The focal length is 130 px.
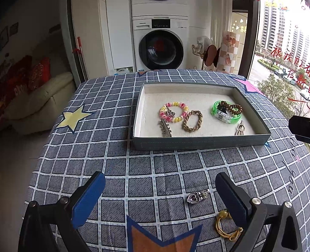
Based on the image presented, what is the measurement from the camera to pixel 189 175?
190 millimetres

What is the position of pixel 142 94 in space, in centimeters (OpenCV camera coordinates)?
(-3.3, -8.3, 34.1)

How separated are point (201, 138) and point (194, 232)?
0.477ft

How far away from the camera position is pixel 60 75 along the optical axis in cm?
92.1

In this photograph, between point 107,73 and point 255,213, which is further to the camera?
point 107,73

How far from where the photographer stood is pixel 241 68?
3.351 feet

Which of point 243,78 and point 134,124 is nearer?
point 134,124

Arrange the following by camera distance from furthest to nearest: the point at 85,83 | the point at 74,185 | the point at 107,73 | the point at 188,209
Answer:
the point at 107,73 → the point at 85,83 → the point at 74,185 → the point at 188,209

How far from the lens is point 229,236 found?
0.108m

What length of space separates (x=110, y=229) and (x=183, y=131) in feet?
0.711

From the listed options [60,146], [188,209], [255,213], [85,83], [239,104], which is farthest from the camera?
[85,83]

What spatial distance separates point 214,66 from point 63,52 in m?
1.593

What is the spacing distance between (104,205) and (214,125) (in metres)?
0.259

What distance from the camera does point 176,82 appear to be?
1.172ft

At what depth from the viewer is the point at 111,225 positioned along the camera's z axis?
13.7 centimetres

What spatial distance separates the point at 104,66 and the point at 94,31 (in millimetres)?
356

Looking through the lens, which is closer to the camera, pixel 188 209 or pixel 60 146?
pixel 188 209

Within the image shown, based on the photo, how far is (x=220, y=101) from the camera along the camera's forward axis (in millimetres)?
307

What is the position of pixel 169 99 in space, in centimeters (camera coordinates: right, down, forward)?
(3.8, -7.1, 34.6)

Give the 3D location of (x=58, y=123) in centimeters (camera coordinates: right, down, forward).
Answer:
(-28.0, -1.2, 30.5)

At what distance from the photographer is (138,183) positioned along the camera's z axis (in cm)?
18.7

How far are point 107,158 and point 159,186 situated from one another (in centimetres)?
10.9

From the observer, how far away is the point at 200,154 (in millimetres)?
220
